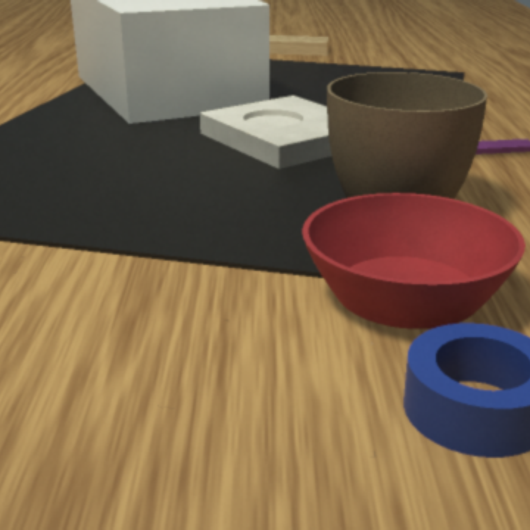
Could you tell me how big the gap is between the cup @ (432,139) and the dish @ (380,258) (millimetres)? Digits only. 16
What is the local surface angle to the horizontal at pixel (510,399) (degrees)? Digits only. 1
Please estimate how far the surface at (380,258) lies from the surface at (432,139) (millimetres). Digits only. 62
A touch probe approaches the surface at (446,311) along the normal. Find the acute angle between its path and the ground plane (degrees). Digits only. 30
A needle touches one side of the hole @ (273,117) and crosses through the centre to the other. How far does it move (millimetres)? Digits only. 40
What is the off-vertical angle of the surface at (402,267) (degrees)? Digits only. 90
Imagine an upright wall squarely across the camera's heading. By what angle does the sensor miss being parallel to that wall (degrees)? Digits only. 26
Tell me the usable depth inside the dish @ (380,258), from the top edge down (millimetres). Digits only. 25
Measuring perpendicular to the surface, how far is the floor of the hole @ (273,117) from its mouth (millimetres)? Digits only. 4
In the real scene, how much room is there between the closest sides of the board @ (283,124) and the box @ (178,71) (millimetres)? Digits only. 24
